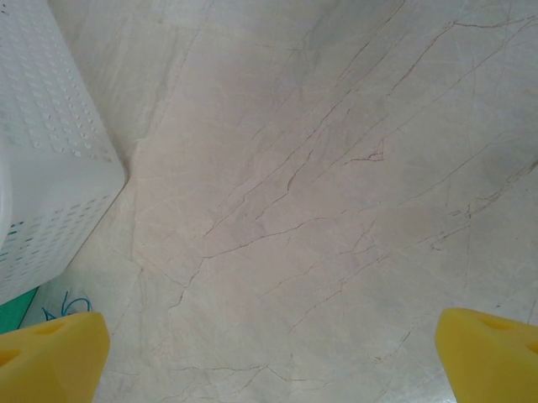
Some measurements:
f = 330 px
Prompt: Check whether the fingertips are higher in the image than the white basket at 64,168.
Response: nope

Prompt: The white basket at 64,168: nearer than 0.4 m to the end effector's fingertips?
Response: yep

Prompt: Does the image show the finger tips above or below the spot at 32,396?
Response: above

